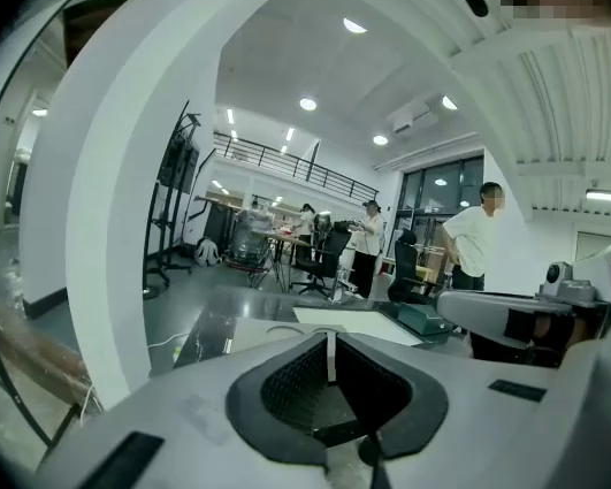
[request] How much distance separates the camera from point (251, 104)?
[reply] Approx. 218.5 in
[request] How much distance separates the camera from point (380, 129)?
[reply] Approx. 215.8 in
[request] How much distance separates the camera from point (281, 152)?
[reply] Approx. 247.3 in
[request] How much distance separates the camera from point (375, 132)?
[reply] Approx. 225.7 in
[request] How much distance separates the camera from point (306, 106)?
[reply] Approx. 192.7 in
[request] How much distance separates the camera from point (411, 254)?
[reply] Approx. 72.0 in
